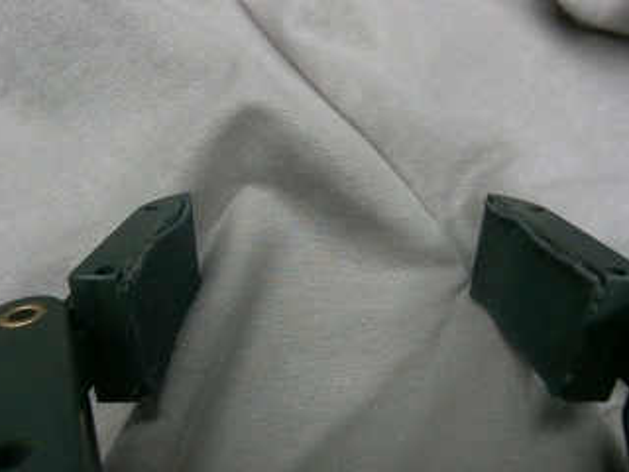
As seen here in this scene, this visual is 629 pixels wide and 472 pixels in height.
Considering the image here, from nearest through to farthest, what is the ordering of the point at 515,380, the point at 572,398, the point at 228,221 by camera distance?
the point at 572,398
the point at 515,380
the point at 228,221

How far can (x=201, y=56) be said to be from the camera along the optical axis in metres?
0.13

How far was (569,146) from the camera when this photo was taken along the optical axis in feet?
0.46

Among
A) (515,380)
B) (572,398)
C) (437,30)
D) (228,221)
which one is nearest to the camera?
(572,398)

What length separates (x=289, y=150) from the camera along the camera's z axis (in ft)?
0.39

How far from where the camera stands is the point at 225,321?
0.338 ft

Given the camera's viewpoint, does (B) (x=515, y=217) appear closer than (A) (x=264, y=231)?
Yes

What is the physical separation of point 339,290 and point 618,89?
0.13m

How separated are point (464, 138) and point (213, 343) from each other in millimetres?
96

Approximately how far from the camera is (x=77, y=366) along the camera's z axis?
60 mm

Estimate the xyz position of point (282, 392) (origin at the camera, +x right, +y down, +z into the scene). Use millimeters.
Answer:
(-7, 36, 98)

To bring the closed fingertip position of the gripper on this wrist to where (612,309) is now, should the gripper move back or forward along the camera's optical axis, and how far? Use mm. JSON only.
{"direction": "back", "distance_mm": 39}

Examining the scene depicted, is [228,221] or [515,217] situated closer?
[515,217]

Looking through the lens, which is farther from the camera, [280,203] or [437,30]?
[437,30]

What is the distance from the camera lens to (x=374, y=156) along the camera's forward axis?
4.77 inches

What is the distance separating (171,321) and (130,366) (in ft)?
0.05

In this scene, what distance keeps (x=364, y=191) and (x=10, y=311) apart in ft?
0.27

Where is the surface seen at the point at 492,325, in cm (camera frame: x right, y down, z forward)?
(4.5, 2.3, 10.9)

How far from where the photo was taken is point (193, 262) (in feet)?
0.33

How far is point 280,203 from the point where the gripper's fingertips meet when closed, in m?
0.03

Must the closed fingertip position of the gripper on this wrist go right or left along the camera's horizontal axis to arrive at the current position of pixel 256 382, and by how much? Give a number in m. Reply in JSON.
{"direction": "left", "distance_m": 0.021}

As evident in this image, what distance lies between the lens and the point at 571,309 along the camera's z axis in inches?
3.05

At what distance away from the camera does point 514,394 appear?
99 mm

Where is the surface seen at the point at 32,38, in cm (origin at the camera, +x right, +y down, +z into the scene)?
(-9.1, -6.4, 13.5)

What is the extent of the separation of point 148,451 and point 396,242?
7.8 centimetres

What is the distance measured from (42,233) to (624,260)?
0.448ft

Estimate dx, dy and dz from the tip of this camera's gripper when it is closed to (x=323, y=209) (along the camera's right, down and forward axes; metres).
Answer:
(-0.005, -0.010, 0.009)
